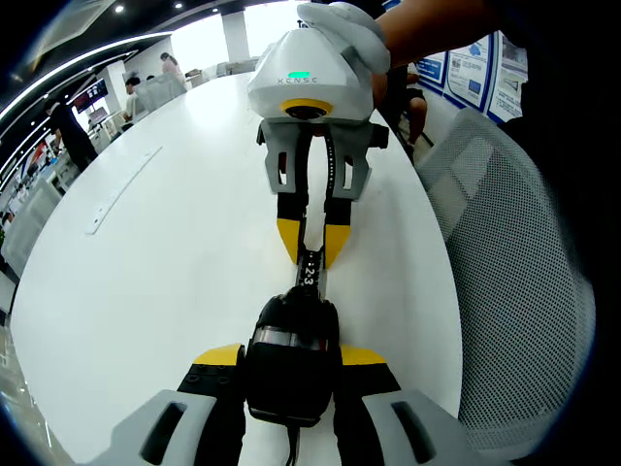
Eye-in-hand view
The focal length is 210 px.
[request] How far is the point at <194, 105> from me, looking through this camera, in centimeters? Roughly is fine. Tell me briefly.
[reply] Roughly 67 cm.
[request] Which sits closer to the camera, the point at <176, 141> or the point at <401, 163>, in this frame? Tell me briefly.
[reply] Looks like the point at <401, 163>.
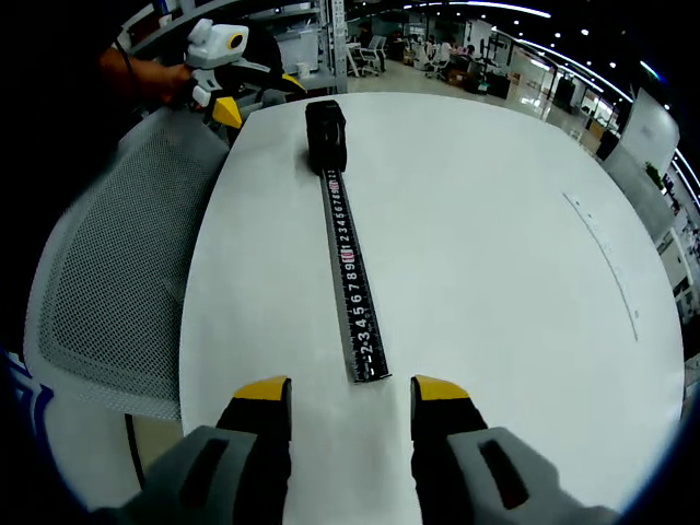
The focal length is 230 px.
[request] How far is the point at <219, 321> from me, looking through this camera, in centimeters? Roughly is fine. Tell me briefly.
[reply] Roughly 18 cm.
[request] Which sits closer to the camera, the point at <345, 407> or the point at <394, 293>, in this frame? Tell me briefly.
[reply] Looks like the point at <345, 407>.
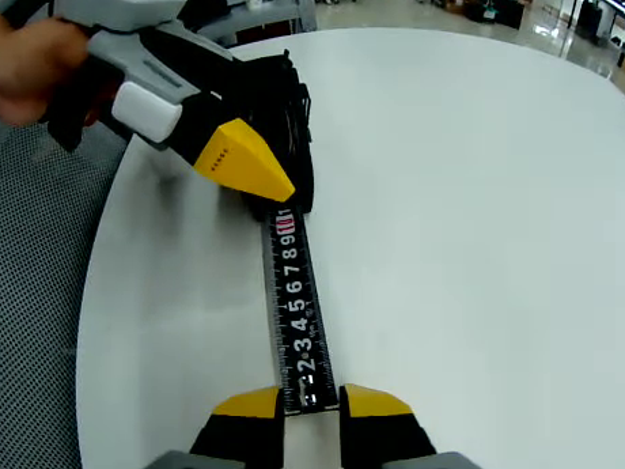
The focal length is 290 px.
[request] How far is the point at <390, 193> from me, looking through this camera, in centimeters? Roughly is fine. Tell me briefly.
[reply] Roughly 19 cm.
[request] Which sits closer to the camera, the point at <302, 409> or the point at <537, 309>, in this frame? Tell me briefly.
[reply] Looks like the point at <302, 409>.
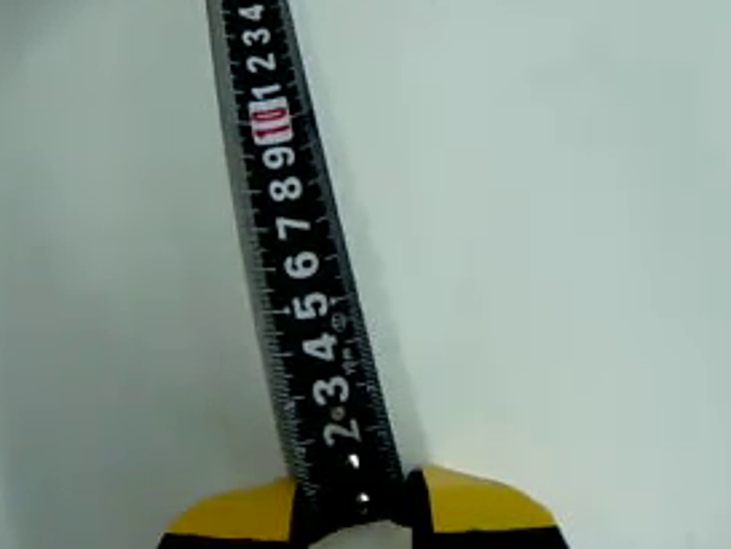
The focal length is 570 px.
[request] How far is the point at <539, 277> from me, looking through this camera, in centimeters? Roughly is fine. Tell me briefly.
[reply] Roughly 15 cm.
